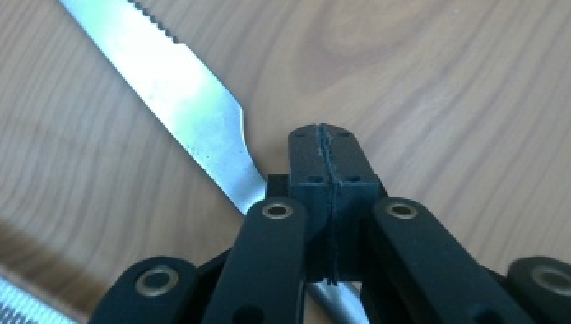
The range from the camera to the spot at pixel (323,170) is 8 cm.
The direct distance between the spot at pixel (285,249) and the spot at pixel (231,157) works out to 5 cm.
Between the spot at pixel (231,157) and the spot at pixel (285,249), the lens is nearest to the spot at pixel (285,249).
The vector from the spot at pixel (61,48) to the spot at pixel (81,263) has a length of 6 cm.
